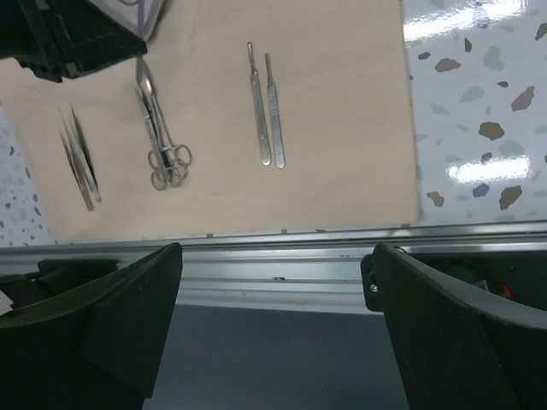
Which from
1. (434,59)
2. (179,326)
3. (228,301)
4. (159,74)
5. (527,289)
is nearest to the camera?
(434,59)

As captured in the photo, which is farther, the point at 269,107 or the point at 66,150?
the point at 66,150

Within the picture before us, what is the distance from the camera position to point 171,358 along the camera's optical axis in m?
0.581

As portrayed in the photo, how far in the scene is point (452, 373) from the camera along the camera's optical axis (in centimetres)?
8.2

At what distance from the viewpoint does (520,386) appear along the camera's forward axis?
0.062m

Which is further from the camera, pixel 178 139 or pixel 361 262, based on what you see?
pixel 178 139

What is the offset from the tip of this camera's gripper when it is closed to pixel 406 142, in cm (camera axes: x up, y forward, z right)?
(8.6, 18.7, 12.8)

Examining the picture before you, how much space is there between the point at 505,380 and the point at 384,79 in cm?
31.4

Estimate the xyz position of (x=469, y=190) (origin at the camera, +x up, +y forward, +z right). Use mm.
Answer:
(20, 331, 188)

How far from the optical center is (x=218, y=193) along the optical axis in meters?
0.440

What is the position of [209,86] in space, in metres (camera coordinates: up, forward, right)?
(0.147, 0.397, -0.083)

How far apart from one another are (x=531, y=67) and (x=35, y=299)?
0.673 m

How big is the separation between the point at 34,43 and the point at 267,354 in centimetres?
44.7

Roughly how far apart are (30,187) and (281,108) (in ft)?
1.634

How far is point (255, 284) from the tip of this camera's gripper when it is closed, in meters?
0.327

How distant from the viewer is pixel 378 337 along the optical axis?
0.416 meters

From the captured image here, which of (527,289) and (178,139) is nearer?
(527,289)

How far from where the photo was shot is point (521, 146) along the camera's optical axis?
0.996ft

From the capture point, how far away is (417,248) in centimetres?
36.7

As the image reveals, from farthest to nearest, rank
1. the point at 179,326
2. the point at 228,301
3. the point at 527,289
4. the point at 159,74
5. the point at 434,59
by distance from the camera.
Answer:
the point at 179,326 > the point at 228,301 > the point at 159,74 > the point at 527,289 > the point at 434,59

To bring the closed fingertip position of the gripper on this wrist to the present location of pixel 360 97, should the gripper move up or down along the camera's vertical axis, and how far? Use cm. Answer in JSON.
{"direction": "up", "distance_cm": 13.2}

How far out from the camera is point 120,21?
1.355 feet

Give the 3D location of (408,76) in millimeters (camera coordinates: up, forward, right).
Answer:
(128, 319, 123)

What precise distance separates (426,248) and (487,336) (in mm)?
318

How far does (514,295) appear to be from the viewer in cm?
33.6

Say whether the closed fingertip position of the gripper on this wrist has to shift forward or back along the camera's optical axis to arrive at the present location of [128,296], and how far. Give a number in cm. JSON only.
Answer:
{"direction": "back", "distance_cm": 5.3}

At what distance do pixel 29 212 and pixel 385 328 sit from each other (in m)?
0.640
